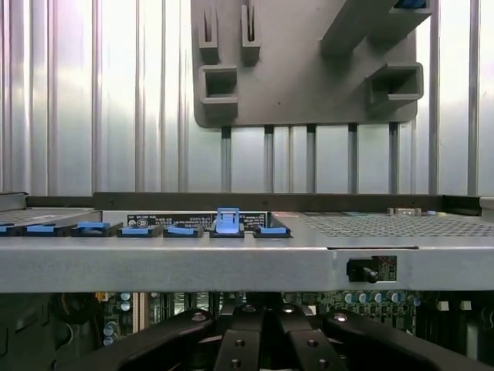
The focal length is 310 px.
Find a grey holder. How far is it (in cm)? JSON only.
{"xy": [279, 62], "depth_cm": 28.0}
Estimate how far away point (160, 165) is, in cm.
28.1
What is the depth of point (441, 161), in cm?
29.3
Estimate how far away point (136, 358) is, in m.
0.078
